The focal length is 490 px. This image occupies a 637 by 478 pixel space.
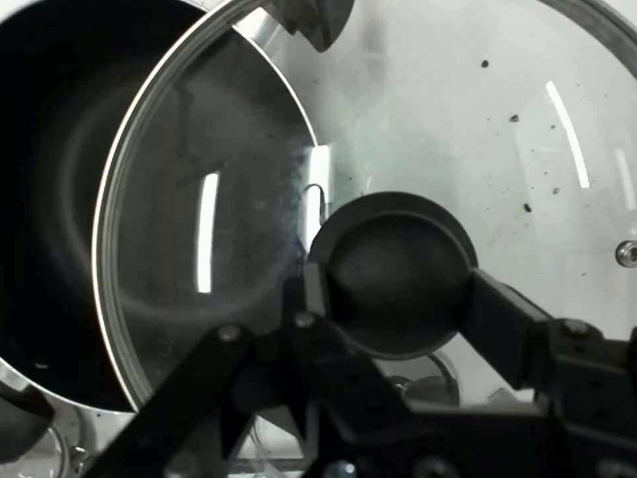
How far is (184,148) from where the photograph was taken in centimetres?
21.7

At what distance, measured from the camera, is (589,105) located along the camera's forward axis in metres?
0.341

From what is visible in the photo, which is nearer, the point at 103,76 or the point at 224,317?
the point at 224,317

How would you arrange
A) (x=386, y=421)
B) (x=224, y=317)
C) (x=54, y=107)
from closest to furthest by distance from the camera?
(x=386, y=421) → (x=224, y=317) → (x=54, y=107)

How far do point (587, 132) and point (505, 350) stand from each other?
271mm

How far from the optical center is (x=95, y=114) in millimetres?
362

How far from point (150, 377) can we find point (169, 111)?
11.9cm

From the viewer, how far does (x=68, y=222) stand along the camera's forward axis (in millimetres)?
378

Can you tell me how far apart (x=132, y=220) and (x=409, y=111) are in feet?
0.717

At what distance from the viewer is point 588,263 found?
1.170 ft

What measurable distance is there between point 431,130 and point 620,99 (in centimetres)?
12.5

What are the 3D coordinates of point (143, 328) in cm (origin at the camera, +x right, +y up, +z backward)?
(-8.0, -4.1, -21.9)

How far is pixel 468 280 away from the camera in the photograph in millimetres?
158

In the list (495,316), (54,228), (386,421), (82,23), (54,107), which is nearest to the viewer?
(386,421)

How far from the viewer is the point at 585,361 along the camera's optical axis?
0.106m

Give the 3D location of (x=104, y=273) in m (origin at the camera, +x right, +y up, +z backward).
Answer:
(-0.096, -0.016, -0.214)

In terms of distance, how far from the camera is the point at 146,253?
0.221m

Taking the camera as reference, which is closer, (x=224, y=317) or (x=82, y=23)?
(x=224, y=317)

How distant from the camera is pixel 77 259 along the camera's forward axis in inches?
15.00

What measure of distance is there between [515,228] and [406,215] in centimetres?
22.7

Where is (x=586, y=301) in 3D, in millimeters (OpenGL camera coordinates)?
(194, -46, -361)

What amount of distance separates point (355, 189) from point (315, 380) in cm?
27.7

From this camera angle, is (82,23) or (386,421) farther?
(82,23)
